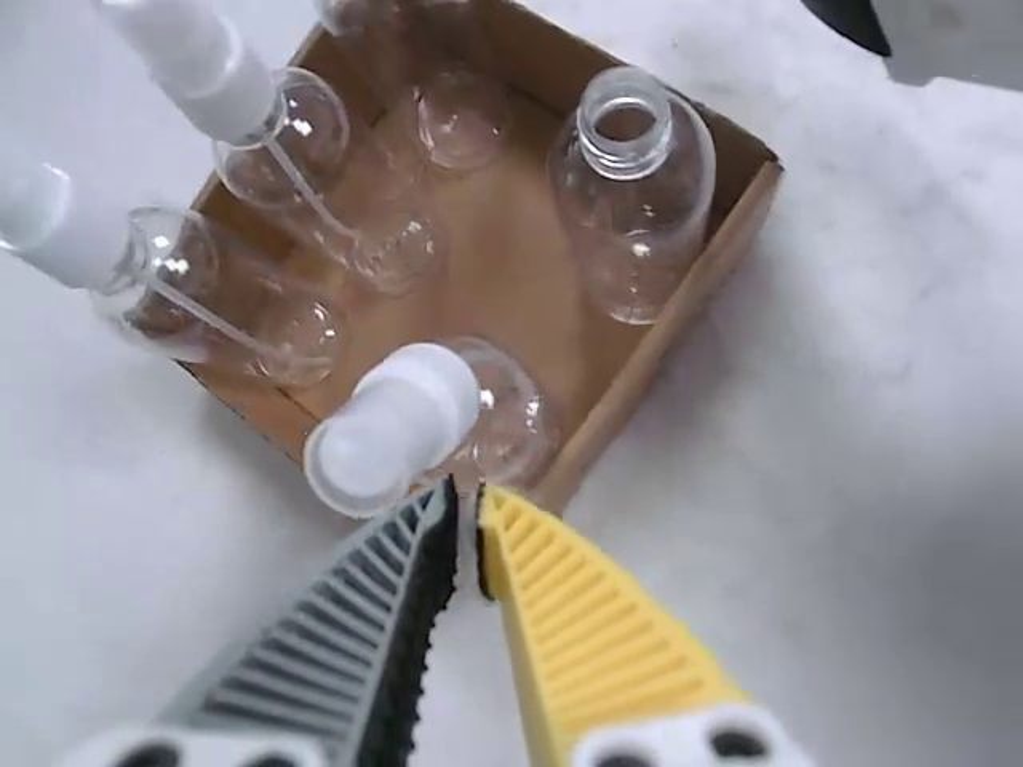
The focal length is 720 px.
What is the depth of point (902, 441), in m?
0.231
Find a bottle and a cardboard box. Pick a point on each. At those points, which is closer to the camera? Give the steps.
Bottle: pixel (293, 152), depth ≈ 18.6 cm
Cardboard box: pixel (505, 288), depth ≈ 27.0 cm
Comparison: 18.6 < 27.0
Closer to the camera: bottle
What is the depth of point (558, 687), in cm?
8.9
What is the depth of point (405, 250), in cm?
27.7
